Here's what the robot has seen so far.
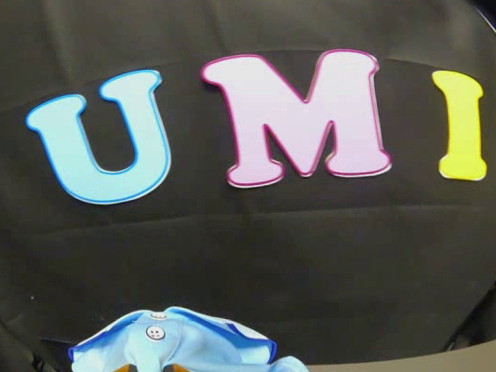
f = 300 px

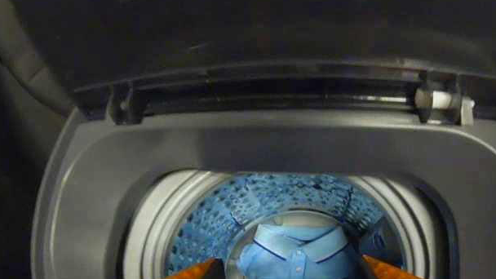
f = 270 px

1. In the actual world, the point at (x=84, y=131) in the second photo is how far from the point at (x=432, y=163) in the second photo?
Around 11.2 in.
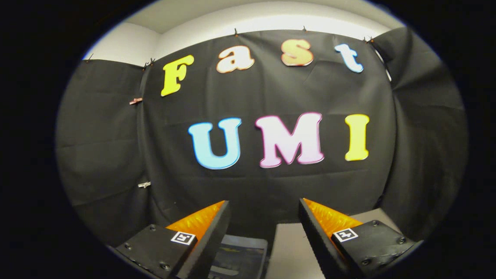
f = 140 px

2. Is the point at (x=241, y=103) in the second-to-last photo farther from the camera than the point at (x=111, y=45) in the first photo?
No.
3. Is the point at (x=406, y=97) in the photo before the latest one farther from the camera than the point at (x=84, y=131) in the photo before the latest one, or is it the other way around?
The point at (x=84, y=131) in the photo before the latest one.
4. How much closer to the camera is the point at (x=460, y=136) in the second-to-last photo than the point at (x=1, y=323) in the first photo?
21.4 in.
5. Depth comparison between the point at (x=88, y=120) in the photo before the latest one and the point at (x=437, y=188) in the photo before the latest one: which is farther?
The point at (x=88, y=120) in the photo before the latest one.
